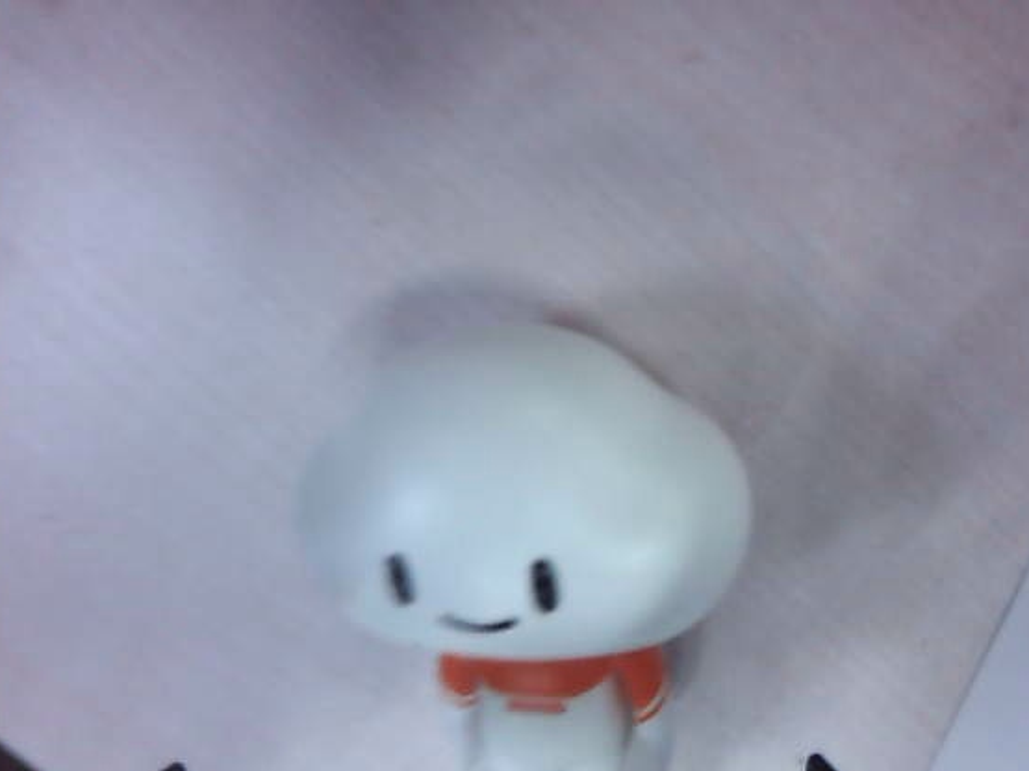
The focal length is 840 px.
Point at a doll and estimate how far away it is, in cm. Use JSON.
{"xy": [525, 501], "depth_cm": 9.3}
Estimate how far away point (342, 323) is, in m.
0.130
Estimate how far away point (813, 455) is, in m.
0.122
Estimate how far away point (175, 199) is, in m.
0.129
